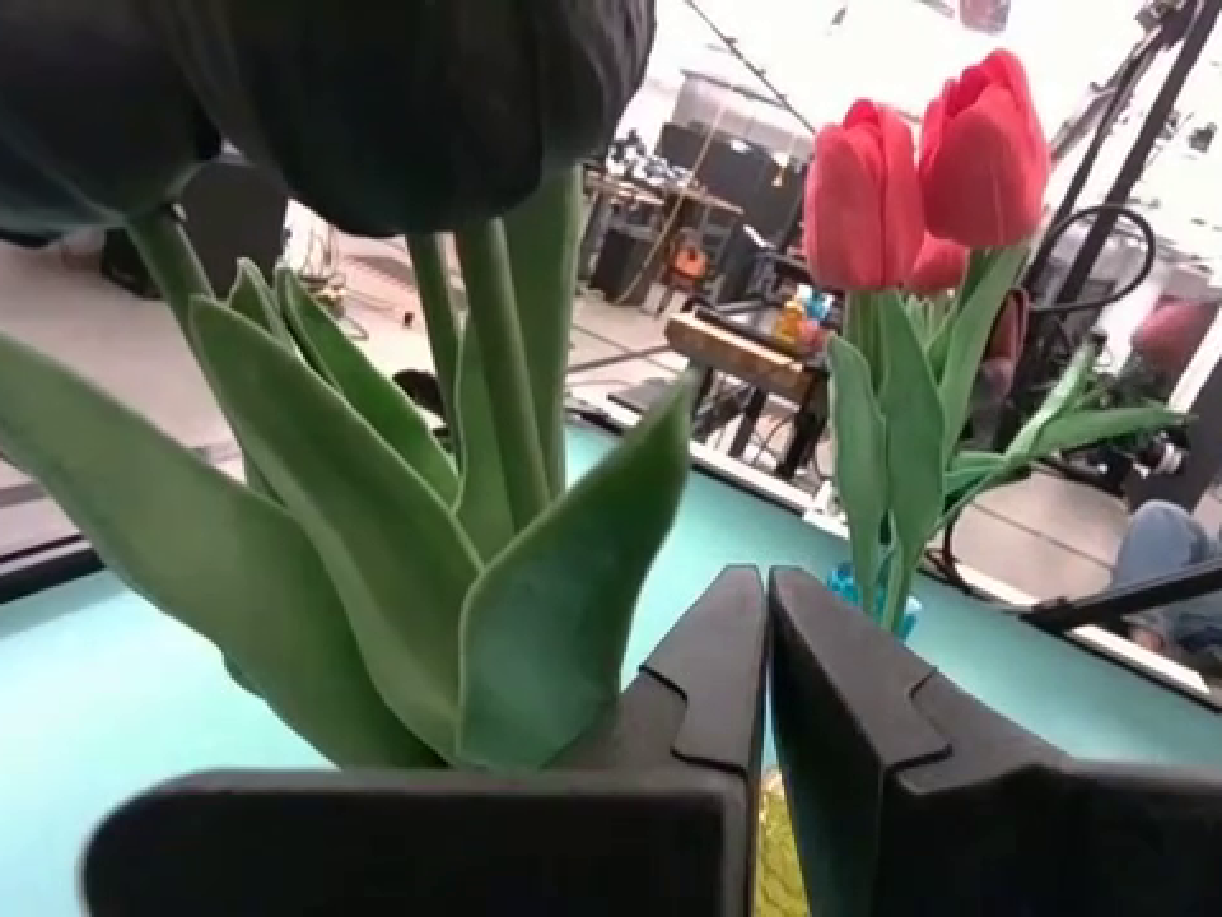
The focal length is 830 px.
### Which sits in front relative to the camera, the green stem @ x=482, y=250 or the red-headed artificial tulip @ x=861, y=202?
the green stem

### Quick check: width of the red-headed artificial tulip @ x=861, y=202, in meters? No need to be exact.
about 0.03 meters

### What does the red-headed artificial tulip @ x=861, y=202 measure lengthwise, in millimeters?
about 48 millimeters

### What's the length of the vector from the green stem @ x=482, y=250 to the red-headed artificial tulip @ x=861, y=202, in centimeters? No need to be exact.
about 14 centimeters

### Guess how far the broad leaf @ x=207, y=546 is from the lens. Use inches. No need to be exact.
about 4 inches

